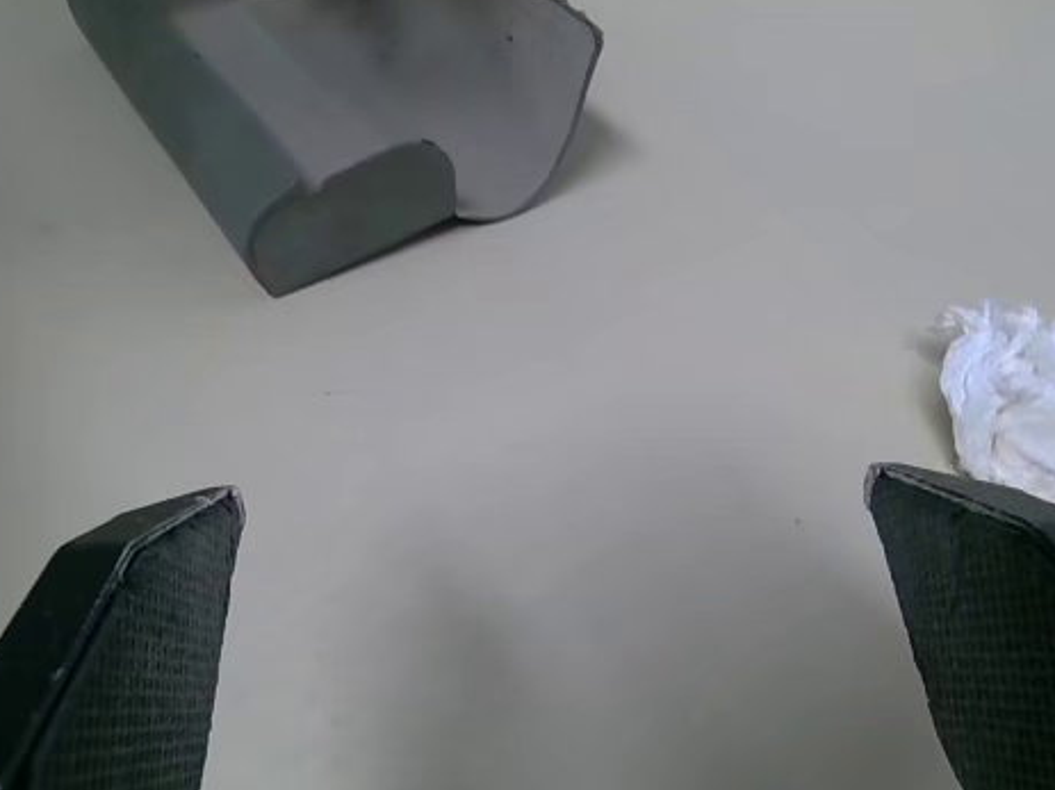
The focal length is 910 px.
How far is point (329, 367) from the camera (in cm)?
22.3
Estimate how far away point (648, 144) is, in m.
0.291
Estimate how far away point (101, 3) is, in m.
0.275
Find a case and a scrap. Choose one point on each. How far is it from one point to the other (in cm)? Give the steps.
Case: pixel (326, 99), depth ≈ 30.1 cm
Scrap: pixel (1031, 392), depth ≈ 20.5 cm
Difference in the image plane ≈ 20.4 cm
Depth difference = 30.1 − 20.5 = 9.6 cm
Distance = √(difference in the image plane² + depth difference²) = √(20.4² + 9.6²) = 22.5 cm
